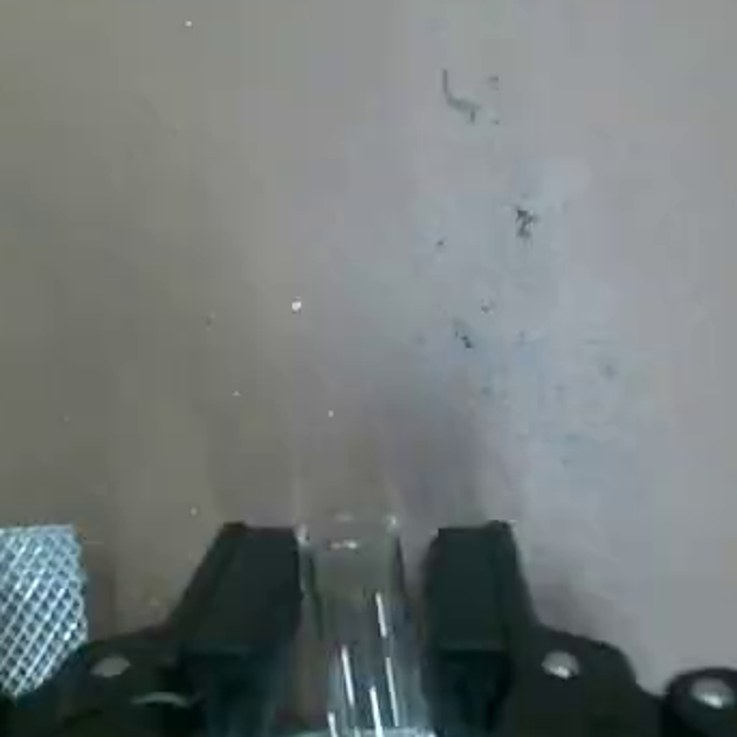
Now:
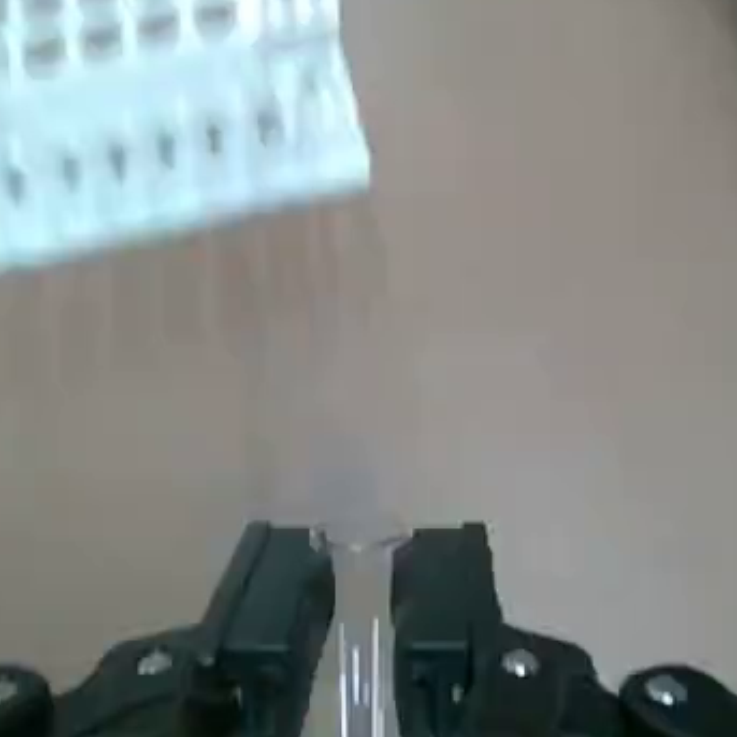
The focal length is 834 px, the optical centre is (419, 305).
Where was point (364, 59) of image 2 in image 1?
out of view
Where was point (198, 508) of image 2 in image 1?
out of view
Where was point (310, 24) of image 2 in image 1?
out of view
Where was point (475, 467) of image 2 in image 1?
out of view
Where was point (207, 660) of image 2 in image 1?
on the gripper
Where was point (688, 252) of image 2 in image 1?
out of view
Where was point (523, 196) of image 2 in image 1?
out of view
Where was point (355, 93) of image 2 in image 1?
out of view
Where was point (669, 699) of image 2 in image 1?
on the gripper
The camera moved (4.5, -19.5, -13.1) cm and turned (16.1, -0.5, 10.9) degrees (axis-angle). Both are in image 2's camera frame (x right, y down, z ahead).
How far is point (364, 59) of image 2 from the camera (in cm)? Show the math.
In image 1: out of view, so can't triangulate
Depth by eye ~ 50.5 cm
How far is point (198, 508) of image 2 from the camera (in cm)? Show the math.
In image 1: out of view, so can't triangulate
Depth by eye ~ 39.5 cm
